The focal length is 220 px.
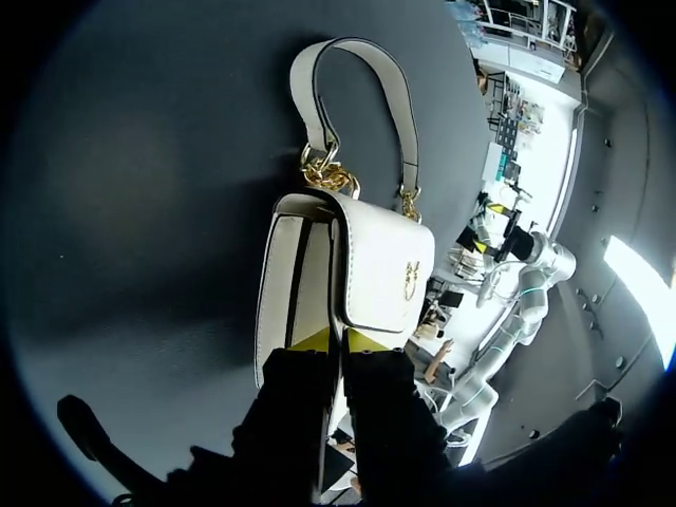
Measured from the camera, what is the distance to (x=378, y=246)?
0.382 ft

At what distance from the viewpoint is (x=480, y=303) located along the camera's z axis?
1.827m

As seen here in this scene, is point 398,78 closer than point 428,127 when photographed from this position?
Yes

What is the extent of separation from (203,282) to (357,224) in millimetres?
85

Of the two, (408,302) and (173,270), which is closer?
(173,270)

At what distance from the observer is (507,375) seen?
11.092 feet

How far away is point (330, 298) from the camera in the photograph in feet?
0.335

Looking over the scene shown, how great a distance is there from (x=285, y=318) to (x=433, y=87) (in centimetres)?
30.2

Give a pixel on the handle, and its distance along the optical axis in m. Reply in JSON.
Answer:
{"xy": [400, 105], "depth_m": 0.154}

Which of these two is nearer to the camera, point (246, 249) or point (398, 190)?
point (246, 249)

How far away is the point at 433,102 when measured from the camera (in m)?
0.224

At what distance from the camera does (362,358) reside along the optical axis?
8.2cm

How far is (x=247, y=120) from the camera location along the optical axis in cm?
8.4

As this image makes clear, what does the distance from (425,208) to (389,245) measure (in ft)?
0.888

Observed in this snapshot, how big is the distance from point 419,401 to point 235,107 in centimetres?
13.7

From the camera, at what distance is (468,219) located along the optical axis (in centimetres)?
130.4

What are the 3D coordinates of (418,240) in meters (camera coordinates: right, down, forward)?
(0.058, -0.008, 0.154)

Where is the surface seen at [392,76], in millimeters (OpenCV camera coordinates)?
(42, -134, 129)
